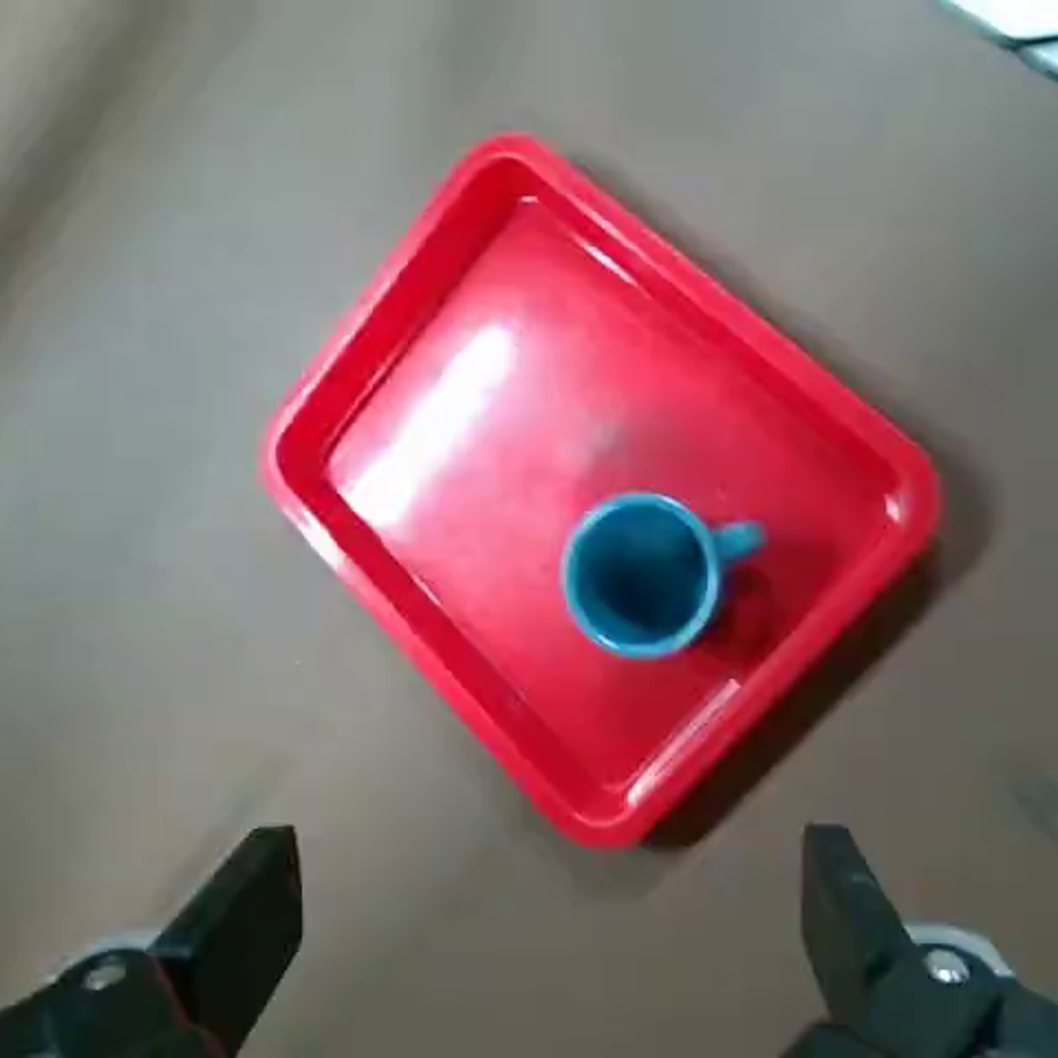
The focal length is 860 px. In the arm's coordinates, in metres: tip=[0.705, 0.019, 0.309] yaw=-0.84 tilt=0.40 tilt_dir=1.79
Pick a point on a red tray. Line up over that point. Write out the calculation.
Red tray: pixel (536, 362)
Going straight down, the gripper lands at: (782, 686)
Gap right in the picture ≈ -0.142 m
Gap up in the picture ≈ 0.178 m
Picture right, in the arm's axes = (cos(yaw), sin(yaw)) = (cos(-0.84), sin(-0.84)) = (0.667, -0.745)
Picture up, in the arm's axes = (-sin(yaw), cos(yaw)) = (0.745, 0.667)
Move = gap right · picture right + gap up · picture up = -0.142 · (0.667, -0.745) + 0.178 · (0.745, 0.667) = (0.038, 0.225) m
New position = tip + move = (0.705, 0.019) + (0.038, 0.225) = (0.743, 0.244) m
Length of the move = √(0.038² + 0.225²) = 0.228 m
Lined up to begin with (within 0.02 m)? 0.228 ≥ 0.02, so no
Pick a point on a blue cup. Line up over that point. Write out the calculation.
Blue cup: pixel (642, 563)
Going straight down, the gripper lands at: (782, 686)
Gap right in the picture ≈ -0.075 m
Gap up in the picture ≈ 0.060 m
Picture right, in the arm's axes = (cos(yaw), sin(yaw)) = (cos(-0.84), sin(-0.84)) = (0.667, -0.745)
Picture up, in the arm's axes = (-sin(yaw), cos(yaw)) = (0.745, 0.667)
Move = gap right · picture right + gap up · picture up = -0.075 · (0.667, -0.745) + 0.060 · (0.745, 0.667) = (-0.005, 0.096) m
New position = tip + move = (0.705, 0.019) + (-0.005, 0.096) = (0.700, 0.115) m
Length of the move = √((-0.005)² + 0.096²) = 0.096 m
Lined up to begin with (within 0.02 m)? 0.096 ≥ 0.02, so no
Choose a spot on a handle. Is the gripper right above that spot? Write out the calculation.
Handle: pixel (741, 538)
Going straight down, the gripper lands at: (782, 686)
Gap right in the picture ≈ -0.014 m
Gap up in the picture ≈ 0.069 m
Picture right, in the arm's axes = (cos(yaw), sin(yaw)) = (cos(-0.84), sin(-0.84)) = (0.667, -0.745)
Picture up, in the arm's axes = (-sin(yaw), cos(yaw)) = (0.745, 0.667)
Move = gap right · picture right + gap up · picture up = -0.014 · (0.667, -0.745) + 0.069 · (0.745, 0.667) = (0.042, 0.056) m
New position = tip + move = (0.705, 0.019) + (0.042, 0.056) = (0.747, 0.075) m
Length of the move = √(0.042² + 0.056²) = 0.070 m
Lined up (within 0.02 m)? 0.070 ≥ 0.02, so no
